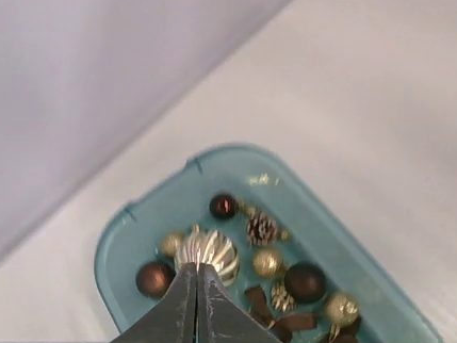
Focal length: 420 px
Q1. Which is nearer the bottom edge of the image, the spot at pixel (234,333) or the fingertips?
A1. The spot at pixel (234,333).

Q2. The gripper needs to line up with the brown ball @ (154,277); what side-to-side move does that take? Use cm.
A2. 5 centimetres left.

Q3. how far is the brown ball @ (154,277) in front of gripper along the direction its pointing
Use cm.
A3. 18 centimetres.

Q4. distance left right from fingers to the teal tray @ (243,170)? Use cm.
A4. 5 centimetres right.

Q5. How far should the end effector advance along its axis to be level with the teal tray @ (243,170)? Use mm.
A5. 284 millimetres.

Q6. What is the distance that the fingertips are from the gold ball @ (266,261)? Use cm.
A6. 34 centimetres.

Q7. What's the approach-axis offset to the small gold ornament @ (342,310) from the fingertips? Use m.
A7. 0.13 metres.

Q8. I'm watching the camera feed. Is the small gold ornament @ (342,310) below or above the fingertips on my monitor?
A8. Below.

